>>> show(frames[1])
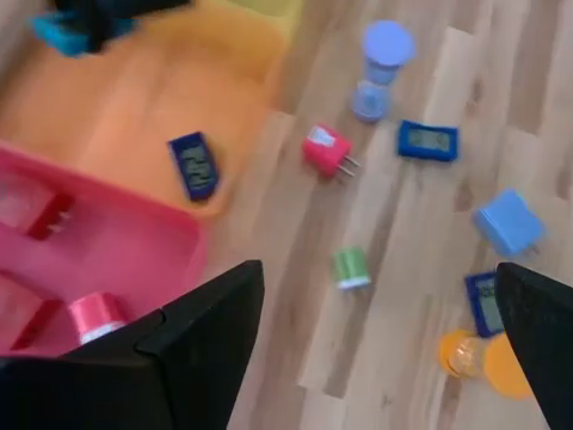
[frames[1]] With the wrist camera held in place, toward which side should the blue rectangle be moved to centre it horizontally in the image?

left

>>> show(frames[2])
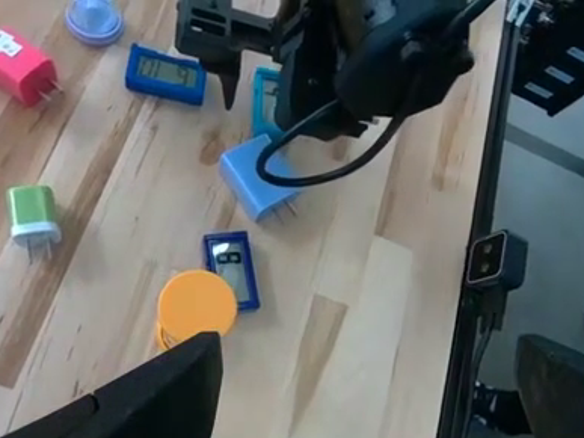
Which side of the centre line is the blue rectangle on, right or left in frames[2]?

left

